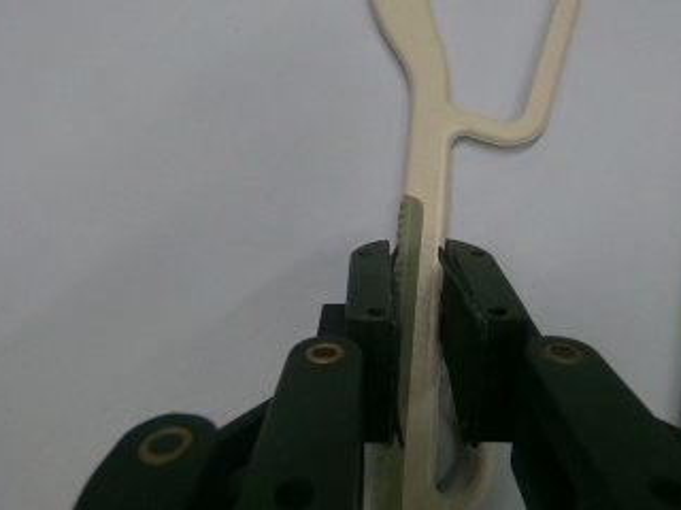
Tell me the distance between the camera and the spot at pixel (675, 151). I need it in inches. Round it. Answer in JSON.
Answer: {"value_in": 5}
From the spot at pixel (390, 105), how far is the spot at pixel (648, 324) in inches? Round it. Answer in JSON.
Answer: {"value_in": 3}
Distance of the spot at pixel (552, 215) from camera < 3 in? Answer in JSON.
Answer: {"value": false}
